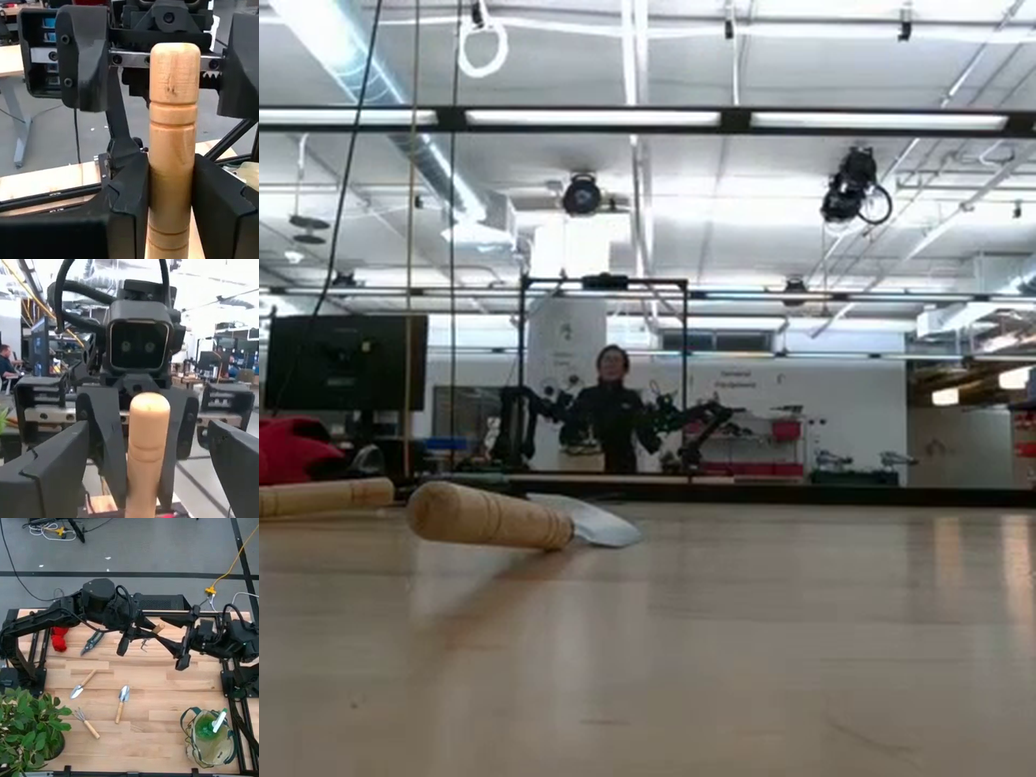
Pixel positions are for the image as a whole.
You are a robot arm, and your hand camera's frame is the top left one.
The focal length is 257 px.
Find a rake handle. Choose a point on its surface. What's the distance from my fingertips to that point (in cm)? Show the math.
Where the fingertips would meet: pixel (170, 167), depth ≈ 11.0 cm
Rake handle: pixel (174, 137), depth ≈ 8.7 cm
Forward = object depth - fingertip depth = 8.7 - 11.0 = -2.3 cm
Right of the fingertips ≈ -0.1 cm
Down from the fingertips ≈ -1.4 cm
Total distance = √(forward² + right² + down²) = √((-2.3)² + (-0.1)² + (-1.4)²) = 2.7 cm
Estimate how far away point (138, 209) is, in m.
0.067
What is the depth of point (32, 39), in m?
0.162
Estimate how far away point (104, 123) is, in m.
2.536
